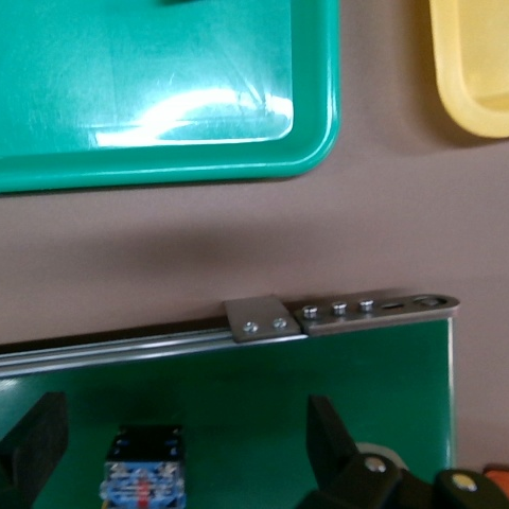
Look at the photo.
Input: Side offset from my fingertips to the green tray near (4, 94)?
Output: 114 millimeters to the left
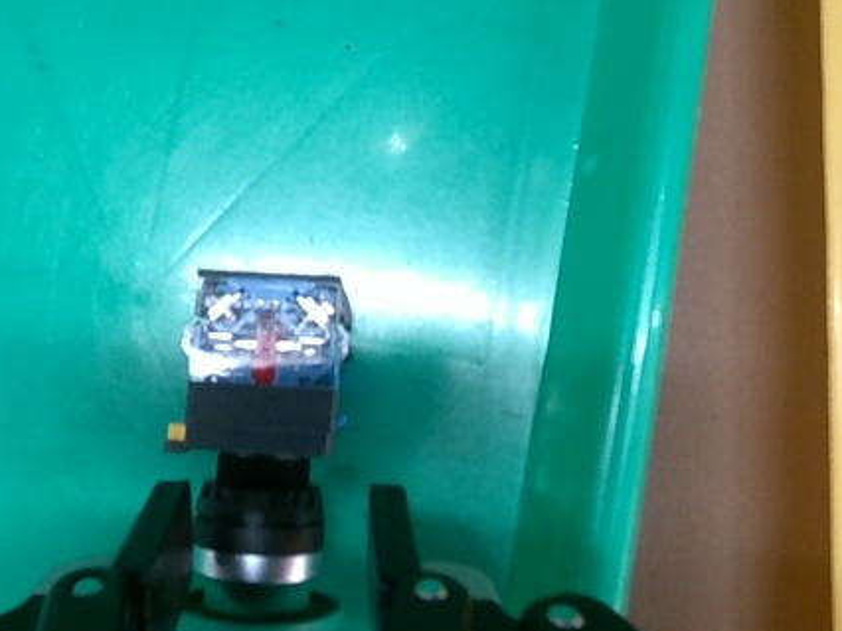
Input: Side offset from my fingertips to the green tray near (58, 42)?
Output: 64 millimeters to the left
